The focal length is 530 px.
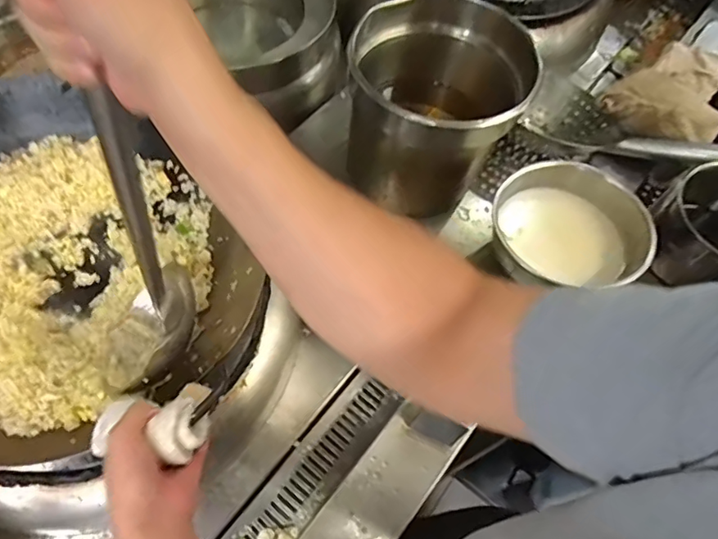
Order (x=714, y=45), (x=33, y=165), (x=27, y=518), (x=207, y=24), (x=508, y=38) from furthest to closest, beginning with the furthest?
(x=714, y=45) → (x=207, y=24) → (x=508, y=38) → (x=33, y=165) → (x=27, y=518)

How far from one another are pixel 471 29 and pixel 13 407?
679mm

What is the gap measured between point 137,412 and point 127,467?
5.0 centimetres

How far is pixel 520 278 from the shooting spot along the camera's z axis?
68.0cm

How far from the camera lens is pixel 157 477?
0.383m

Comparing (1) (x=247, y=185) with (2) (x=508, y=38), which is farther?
(2) (x=508, y=38)

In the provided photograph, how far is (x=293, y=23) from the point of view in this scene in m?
0.873

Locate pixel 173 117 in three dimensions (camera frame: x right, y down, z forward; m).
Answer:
(-0.089, -0.073, 0.248)

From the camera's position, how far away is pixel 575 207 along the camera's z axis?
2.355 feet

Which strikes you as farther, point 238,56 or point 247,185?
point 238,56

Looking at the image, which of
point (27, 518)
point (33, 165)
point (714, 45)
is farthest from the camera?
point (714, 45)

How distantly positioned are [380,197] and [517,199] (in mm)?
176

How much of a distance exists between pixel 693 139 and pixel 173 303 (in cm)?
71.5

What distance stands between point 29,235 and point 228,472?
0.365m

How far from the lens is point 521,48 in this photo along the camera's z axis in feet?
2.217

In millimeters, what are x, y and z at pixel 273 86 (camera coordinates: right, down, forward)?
(-136, -280, 811)

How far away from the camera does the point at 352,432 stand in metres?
0.660

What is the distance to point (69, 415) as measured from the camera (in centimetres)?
46.6

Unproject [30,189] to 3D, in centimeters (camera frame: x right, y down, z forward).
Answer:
(-38.2, -9.3, 58.0)

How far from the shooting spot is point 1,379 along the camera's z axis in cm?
47.4

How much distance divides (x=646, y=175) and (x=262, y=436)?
2.165ft

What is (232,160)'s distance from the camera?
25.9 cm

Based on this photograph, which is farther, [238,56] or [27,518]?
[238,56]
